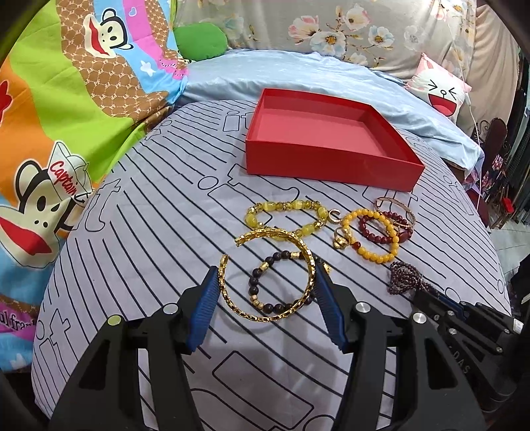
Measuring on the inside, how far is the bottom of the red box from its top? 5 centimetres
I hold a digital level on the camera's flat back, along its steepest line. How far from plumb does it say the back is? 51 degrees
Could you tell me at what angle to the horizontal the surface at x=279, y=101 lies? 84 degrees
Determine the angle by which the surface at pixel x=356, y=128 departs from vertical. 89 degrees
